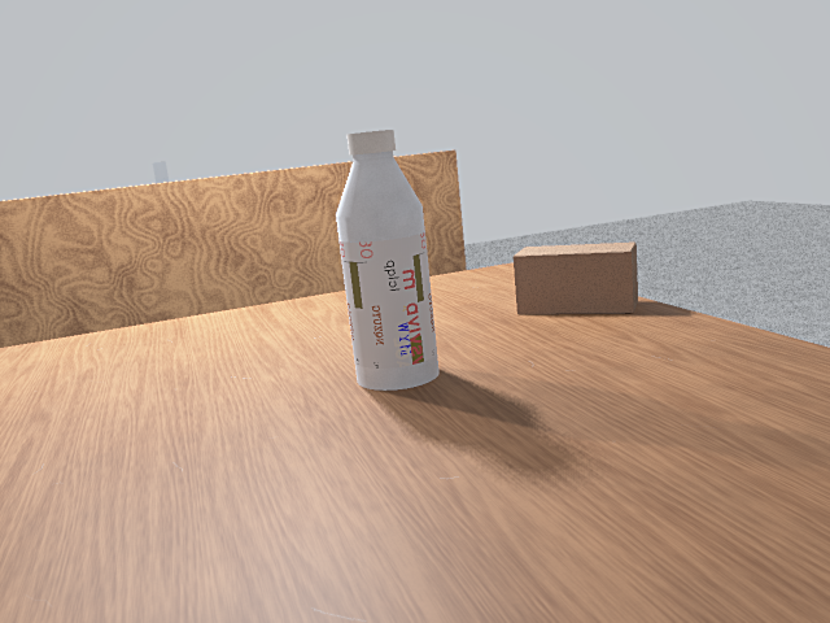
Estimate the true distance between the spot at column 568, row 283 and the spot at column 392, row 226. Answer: 21.4 centimeters
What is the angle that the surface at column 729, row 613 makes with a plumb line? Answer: 90 deg
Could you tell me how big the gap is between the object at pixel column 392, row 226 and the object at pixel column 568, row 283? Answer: 14.1 centimeters
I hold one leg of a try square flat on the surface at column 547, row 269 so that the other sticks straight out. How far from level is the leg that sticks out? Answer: 0 deg
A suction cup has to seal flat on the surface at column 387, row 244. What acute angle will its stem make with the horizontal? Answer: 1 deg
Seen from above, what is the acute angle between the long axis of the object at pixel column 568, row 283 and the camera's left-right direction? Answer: 21 deg
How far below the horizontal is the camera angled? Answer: 13 deg
